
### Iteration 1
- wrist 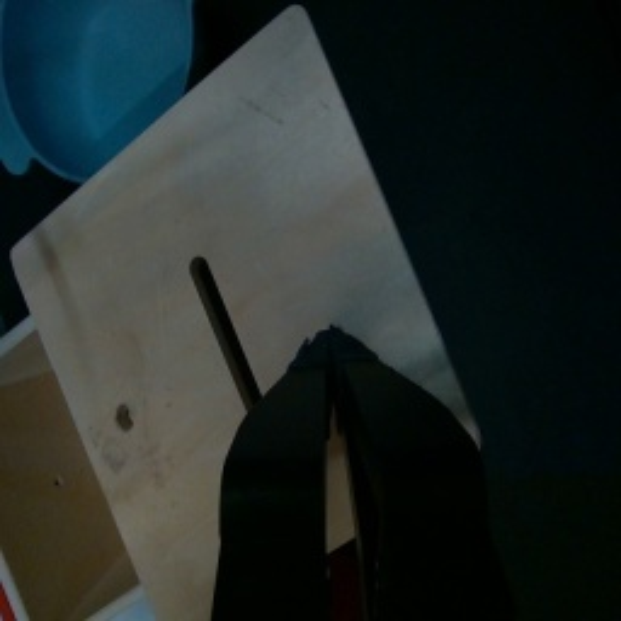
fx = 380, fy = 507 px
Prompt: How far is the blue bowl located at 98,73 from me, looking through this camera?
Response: Approximately 25.4 cm.

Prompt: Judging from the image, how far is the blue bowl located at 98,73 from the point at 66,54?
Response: approx 1.9 cm

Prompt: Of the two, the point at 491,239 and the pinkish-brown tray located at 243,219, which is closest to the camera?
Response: The pinkish-brown tray located at 243,219 sits closer.


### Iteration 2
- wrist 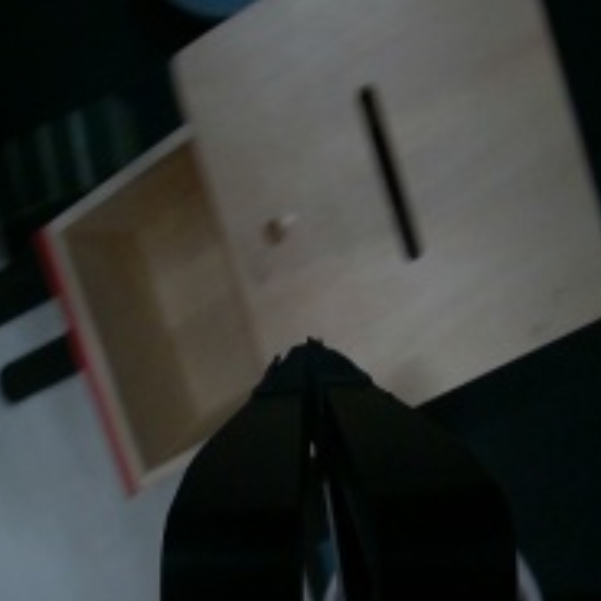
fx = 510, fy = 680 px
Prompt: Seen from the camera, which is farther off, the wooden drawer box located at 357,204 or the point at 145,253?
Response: That's the point at 145,253.

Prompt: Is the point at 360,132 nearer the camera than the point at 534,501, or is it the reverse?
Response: It's the point at 360,132.

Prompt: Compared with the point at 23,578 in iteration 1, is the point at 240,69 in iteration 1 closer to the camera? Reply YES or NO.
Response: YES

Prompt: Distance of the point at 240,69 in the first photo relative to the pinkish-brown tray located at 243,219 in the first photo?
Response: Approximately 4.1 cm.

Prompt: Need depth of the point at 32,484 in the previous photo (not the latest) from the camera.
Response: It's about 21.8 cm away.

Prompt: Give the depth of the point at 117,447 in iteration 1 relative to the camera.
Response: It's roughly 15.5 cm from the lens.

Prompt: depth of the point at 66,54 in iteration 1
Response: Roughly 24.5 cm from the viewpoint.

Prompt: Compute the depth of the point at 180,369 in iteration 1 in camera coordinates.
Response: Somewhere near 14.9 cm.

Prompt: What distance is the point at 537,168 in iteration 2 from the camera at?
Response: Depth: 21.2 cm.

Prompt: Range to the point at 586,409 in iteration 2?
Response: Maybe 31.5 cm.

